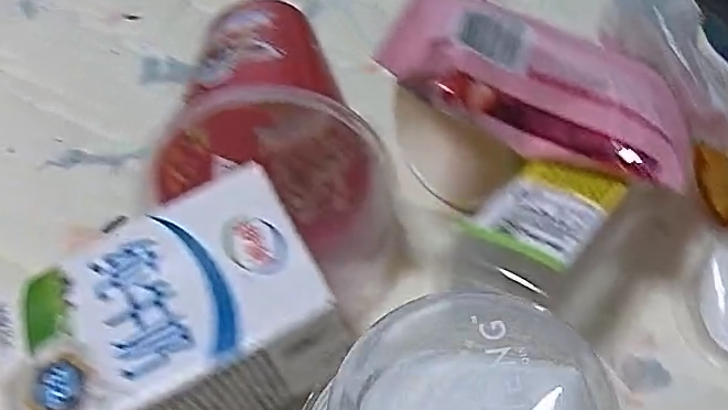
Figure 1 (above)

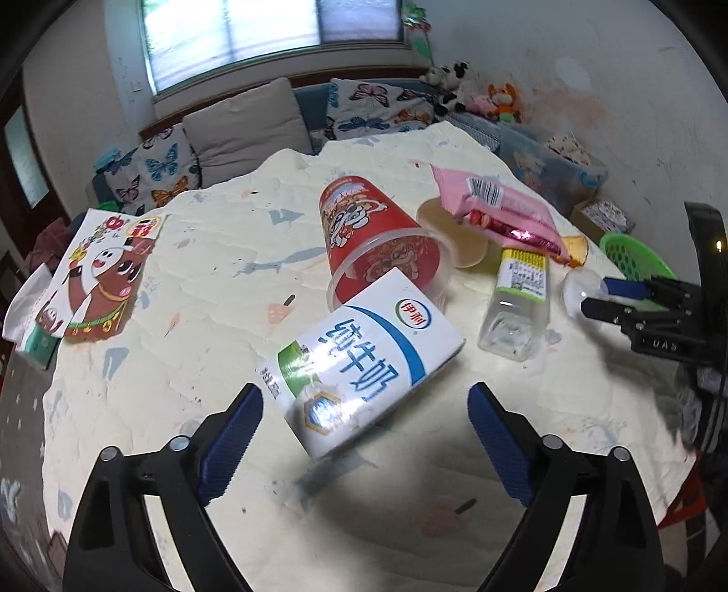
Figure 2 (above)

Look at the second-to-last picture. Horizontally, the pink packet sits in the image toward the right.
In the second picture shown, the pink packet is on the right.
